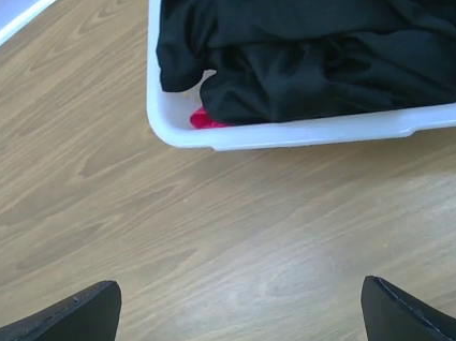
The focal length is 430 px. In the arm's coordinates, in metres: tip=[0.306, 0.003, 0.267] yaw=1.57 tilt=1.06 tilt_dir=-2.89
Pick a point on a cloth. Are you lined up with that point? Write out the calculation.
Cloth: at (367, 42)
Going straight down, the gripper lands at: (364, 286)
Offset right in the image ≈ 0.034 m
Offset up in the image ≈ 0.141 m
Image right, in the arm's axes = (cos(yaw), sin(yaw)) = (cos(1.57), sin(1.57)) = (0.001, 1.000)
Image up, in the arm's axes = (-sin(yaw), cos(yaw)) = (-1.000, 0.001)
Move = offset right · image right + offset up · image up = 0.034 · (0.001, 1.000) + 0.141 · (-1.000, 0.001) = (-0.141, 0.034) m
Target = tip + move = (0.306, 0.003) + (-0.141, 0.034) = (0.165, 0.037) m
Distance to move = √((-0.141)² + 0.034²) = 0.145 m
Lined up (within 0.02 m)? 0.145 ≥ 0.02, so no
